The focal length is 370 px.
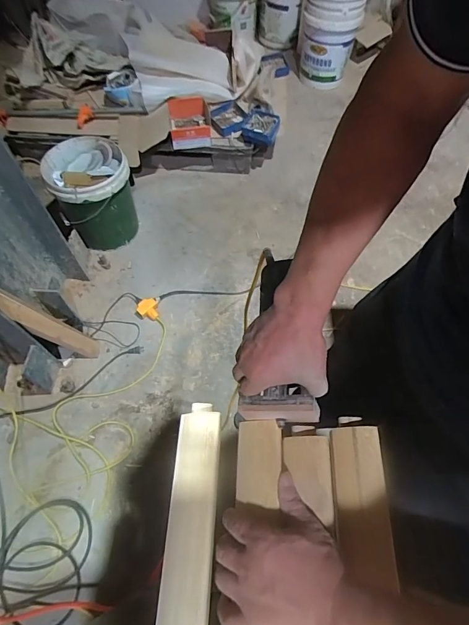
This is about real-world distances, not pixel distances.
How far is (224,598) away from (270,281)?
1.171 feet

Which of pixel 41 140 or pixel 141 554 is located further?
pixel 41 140

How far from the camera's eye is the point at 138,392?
1.31m

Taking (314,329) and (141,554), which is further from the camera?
(141,554)

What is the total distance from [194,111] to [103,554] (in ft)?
5.89

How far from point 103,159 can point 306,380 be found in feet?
4.45

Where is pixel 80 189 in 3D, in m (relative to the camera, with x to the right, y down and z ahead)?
(-0.528, -0.424, 1.265)

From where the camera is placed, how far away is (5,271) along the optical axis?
1.14m

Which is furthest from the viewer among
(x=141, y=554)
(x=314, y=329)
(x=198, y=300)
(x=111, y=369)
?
(x=198, y=300)

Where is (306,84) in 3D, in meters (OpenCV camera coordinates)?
(0.409, -1.294, 2.091)

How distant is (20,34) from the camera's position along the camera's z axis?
1.96 meters

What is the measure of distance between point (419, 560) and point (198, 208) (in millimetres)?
1505

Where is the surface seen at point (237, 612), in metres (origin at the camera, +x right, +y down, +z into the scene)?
(0.003, 0.282, 0.346)

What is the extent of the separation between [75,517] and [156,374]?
0.50m

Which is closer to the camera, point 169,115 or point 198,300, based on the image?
point 198,300

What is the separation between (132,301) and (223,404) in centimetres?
54.7

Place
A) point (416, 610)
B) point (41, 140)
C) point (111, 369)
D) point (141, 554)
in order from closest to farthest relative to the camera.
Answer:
point (416, 610) → point (141, 554) → point (111, 369) → point (41, 140)

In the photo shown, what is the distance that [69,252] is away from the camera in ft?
4.40

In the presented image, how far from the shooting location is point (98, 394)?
4.262 ft

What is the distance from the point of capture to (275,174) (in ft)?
5.83

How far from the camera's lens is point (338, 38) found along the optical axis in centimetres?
195.2

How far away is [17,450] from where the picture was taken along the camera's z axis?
121.0 centimetres

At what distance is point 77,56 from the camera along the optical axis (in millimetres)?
1651
